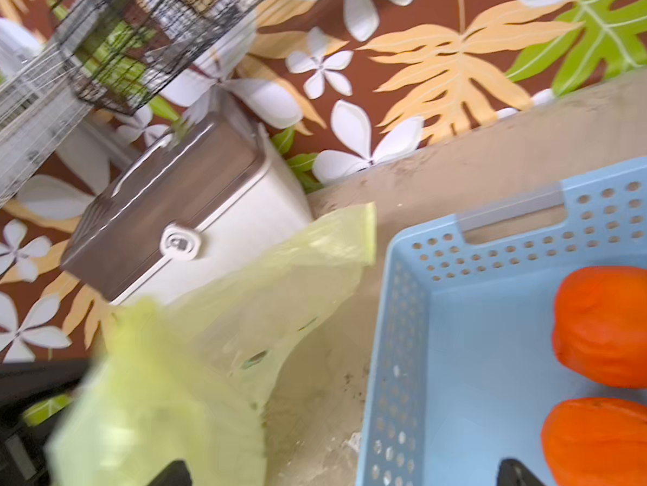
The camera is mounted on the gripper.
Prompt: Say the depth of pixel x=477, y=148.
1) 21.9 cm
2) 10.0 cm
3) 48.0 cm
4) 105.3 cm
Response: 3

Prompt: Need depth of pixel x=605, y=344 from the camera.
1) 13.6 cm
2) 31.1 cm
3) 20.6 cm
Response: 3

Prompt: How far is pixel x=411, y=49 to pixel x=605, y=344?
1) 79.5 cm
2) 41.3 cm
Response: 2

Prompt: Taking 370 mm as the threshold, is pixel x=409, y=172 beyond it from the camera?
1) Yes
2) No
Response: 1

